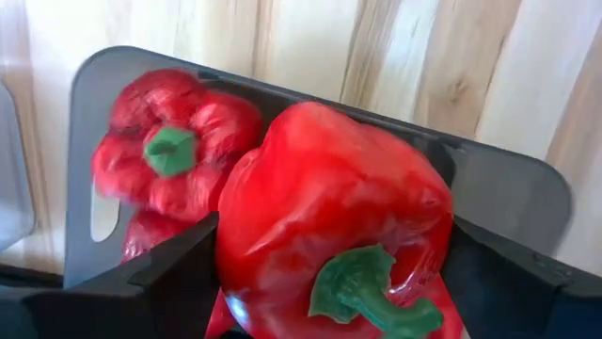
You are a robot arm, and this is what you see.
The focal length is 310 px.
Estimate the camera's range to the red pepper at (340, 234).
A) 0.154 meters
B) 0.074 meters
B
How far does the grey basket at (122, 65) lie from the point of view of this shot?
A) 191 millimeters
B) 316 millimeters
A
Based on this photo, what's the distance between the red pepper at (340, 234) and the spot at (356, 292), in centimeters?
1.7 centimeters
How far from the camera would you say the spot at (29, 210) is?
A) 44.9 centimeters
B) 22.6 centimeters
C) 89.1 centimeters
B
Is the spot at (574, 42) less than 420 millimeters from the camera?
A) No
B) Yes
B
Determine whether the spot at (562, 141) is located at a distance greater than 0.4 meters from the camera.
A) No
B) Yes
A
